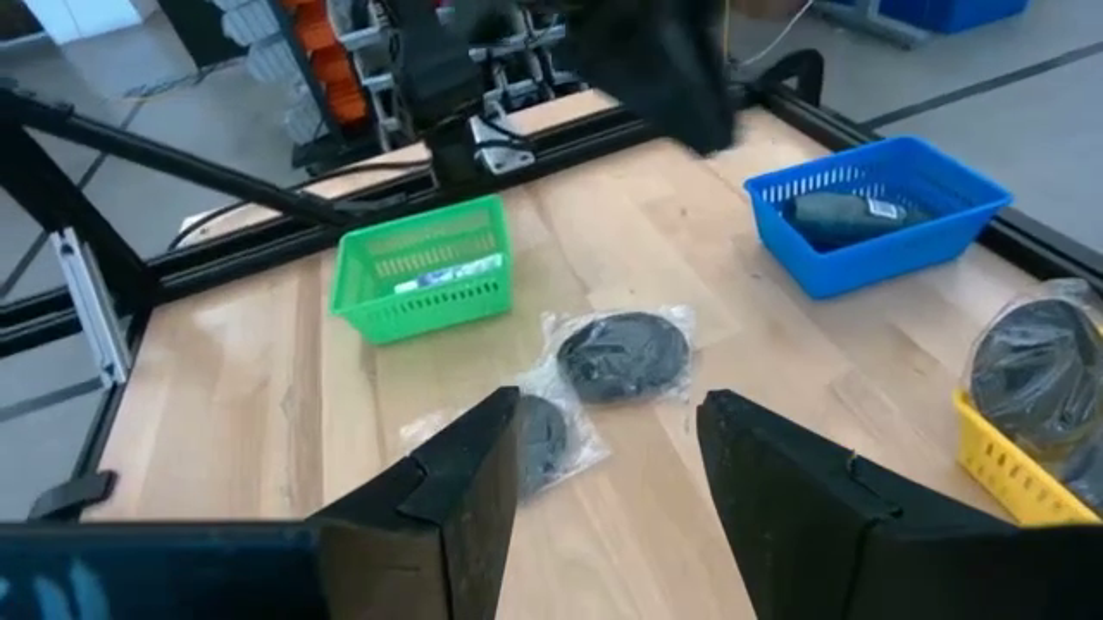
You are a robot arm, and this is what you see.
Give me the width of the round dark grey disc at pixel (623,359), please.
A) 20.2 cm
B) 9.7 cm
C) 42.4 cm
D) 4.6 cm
B)
